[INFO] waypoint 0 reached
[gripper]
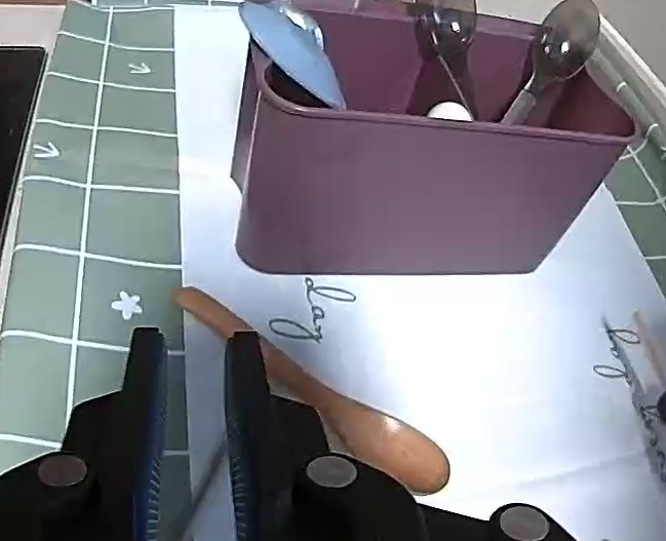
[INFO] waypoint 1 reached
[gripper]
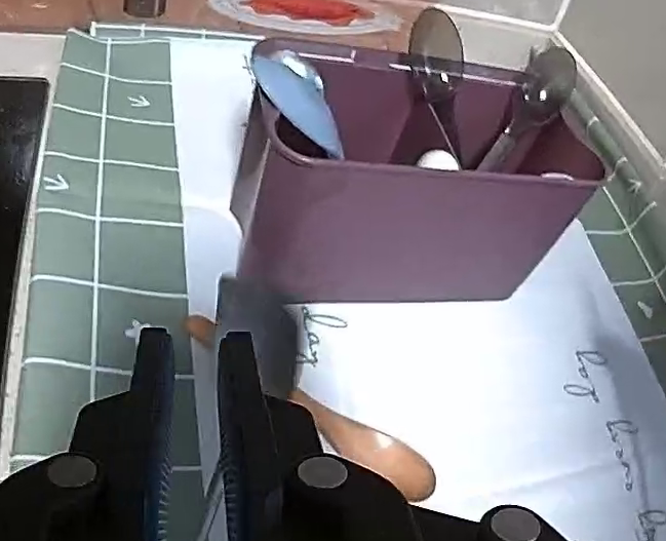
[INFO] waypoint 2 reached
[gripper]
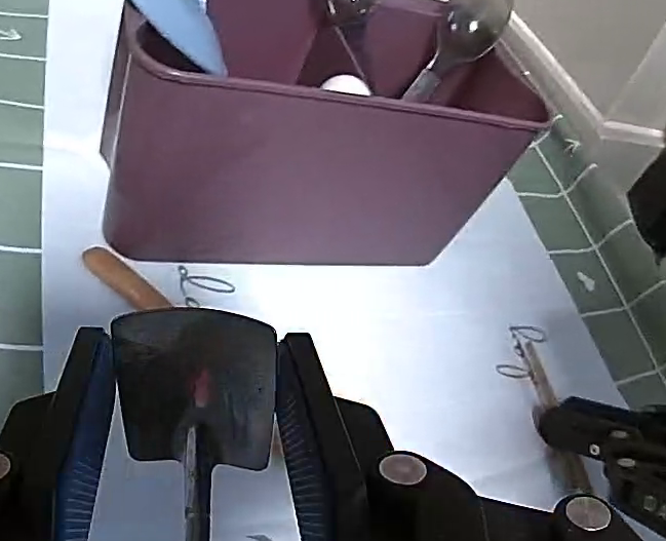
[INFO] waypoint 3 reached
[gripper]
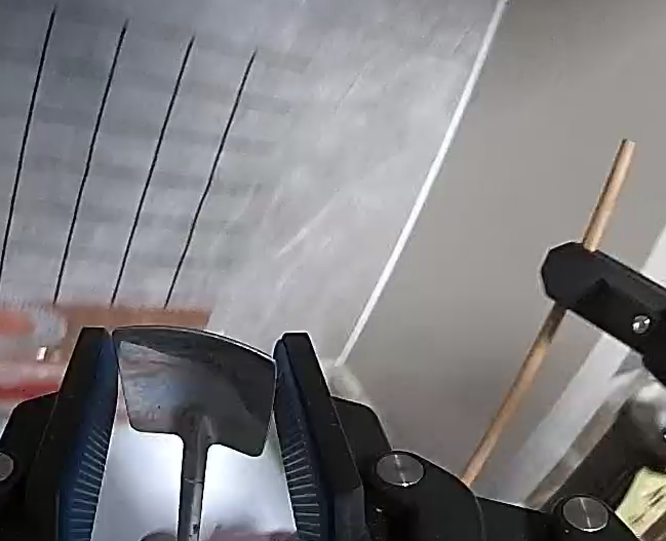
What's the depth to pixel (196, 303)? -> Close to 0.458 m.
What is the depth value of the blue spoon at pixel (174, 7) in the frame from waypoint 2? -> Roughly 0.209 m from the viewpoint.
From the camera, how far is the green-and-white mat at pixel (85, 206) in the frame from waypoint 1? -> That's 0.336 m.
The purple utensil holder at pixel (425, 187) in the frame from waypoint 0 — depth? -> I'd say 0.279 m.
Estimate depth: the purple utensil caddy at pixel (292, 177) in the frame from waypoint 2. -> Depth: 0.250 m.
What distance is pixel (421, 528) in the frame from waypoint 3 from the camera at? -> The camera is 0.071 m from pixel (421, 528) in the frame from waypoint 3.
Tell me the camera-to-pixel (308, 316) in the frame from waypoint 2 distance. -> It's roughly 0.290 m from the lens.
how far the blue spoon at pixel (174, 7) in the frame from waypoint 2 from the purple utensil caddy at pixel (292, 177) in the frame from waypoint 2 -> It's about 0.081 m.
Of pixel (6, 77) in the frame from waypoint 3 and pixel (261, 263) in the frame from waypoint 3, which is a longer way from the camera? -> Pixel (261, 263) in the frame from waypoint 3 is the farther one.
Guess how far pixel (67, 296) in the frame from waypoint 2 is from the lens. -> Around 0.244 m.
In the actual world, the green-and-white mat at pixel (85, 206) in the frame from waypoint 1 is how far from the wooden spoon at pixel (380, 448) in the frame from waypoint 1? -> approx 0.207 m
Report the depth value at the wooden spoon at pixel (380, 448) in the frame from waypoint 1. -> It's about 0.301 m away.
